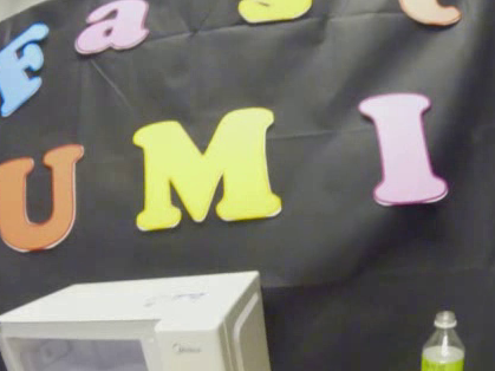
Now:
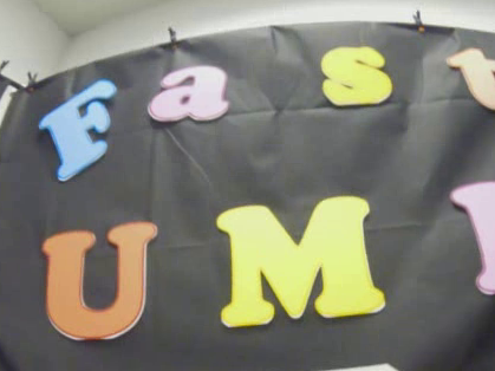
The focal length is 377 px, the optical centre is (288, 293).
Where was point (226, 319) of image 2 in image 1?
[140, 224]
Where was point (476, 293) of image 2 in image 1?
[373, 203]
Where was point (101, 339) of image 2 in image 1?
[42, 249]
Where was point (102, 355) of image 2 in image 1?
[43, 262]
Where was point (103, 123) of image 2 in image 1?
[37, 61]
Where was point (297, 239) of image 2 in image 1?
[202, 149]
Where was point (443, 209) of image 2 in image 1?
[350, 119]
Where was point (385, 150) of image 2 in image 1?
[296, 63]
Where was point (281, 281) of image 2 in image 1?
[187, 189]
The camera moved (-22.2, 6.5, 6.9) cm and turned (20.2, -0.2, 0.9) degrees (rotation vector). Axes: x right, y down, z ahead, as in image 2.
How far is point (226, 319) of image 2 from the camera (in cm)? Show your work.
Same point in image 1: (140, 224)
Lens distortion: too large to triangulate
Depth ≈ 78.8 cm
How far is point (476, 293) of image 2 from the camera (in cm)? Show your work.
Same point in image 1: (373, 203)
Lens distortion: too large to triangulate
Depth ≈ 75.3 cm
